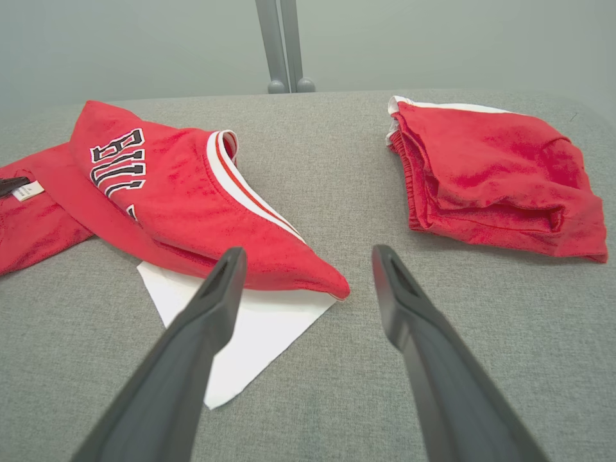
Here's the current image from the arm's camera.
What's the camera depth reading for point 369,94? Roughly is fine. Roughly 17 inches from the viewpoint.
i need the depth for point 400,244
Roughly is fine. Maybe 10 inches.
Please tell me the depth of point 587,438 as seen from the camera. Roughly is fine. 7 inches, roughly.
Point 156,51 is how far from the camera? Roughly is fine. 26 inches.
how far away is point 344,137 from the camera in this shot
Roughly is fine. Looks like 14 inches.
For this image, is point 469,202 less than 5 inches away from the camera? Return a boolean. false
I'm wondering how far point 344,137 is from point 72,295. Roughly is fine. Estimated: 12 inches.
